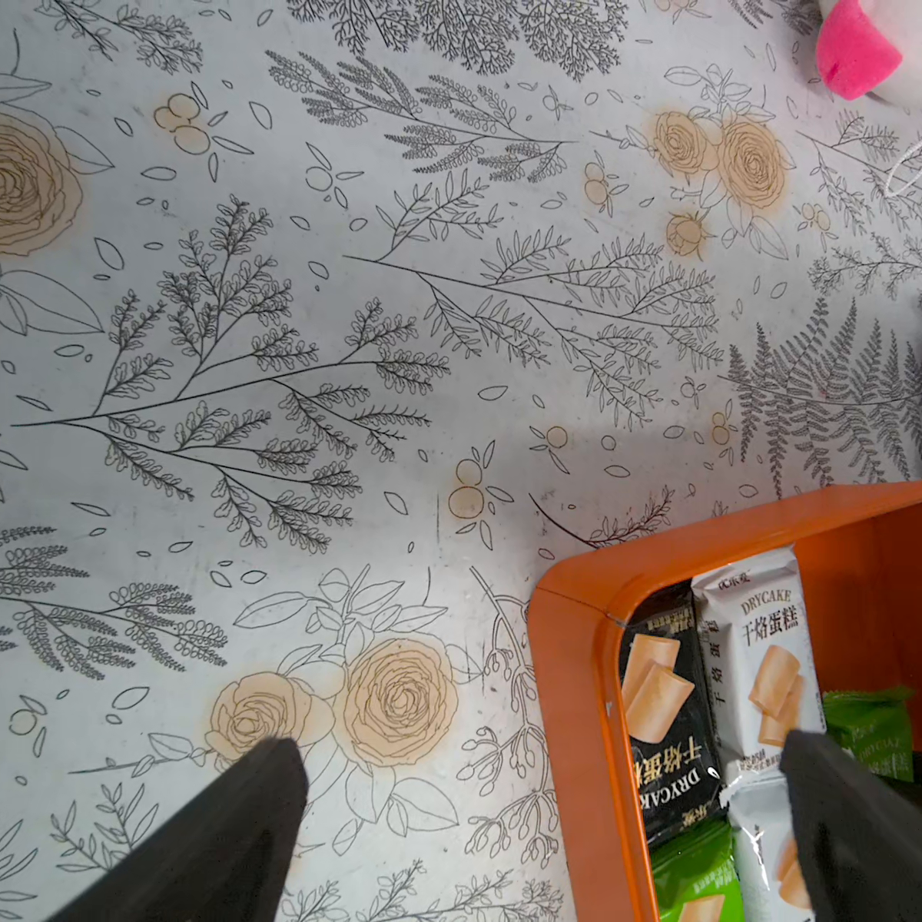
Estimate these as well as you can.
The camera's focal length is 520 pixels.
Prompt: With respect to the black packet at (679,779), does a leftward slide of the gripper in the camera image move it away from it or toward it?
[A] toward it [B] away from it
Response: [B]

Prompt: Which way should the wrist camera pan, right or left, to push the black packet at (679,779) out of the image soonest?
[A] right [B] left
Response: [B]

